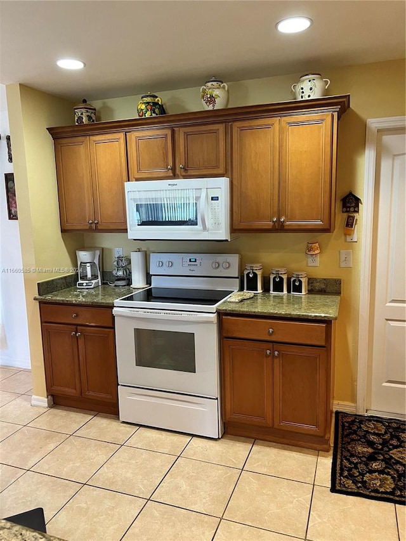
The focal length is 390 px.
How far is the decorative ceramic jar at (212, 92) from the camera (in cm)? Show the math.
Edges: (214, 78), (214, 109)
Real span ≈ 21.5 cm
Span in the image = 109 - 78 = 31 px
Distance from the camera = focal length × real span / span in the image = 390 × 21.5 / 31 = 270.5 cm
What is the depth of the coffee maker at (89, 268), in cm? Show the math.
Edges: (89, 248), (90, 288)
Real span ≈ 34.0 cm
Span in the image = √((90 - 89)² + (288 - 248)²) = 40 px
Distance from the camera = focal length × real span / span in the image = 390 × 34.0 / 40 = 331.5 cm
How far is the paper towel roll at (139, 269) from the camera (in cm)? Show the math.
Edges: (138, 249), (139, 288)
Real span ≈ 32.2 cm
Span in the image = √((139 - 138)² + (288 - 249)²) = 39 px
Distance from the camera = focal length × real span / span in the image = 390 × 32.2 / 39 = 322.0 cm
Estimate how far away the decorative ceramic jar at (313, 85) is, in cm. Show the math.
Edges: (291, 88), (330, 83)
Real span ≈ 24.9 cm
Span in the image = √((330 - 291)² + (88 - 83)²) = 39 px
Distance from the camera = focal length × real span / span in the image = 390 × 24.9 / 39 = 249.0 cm
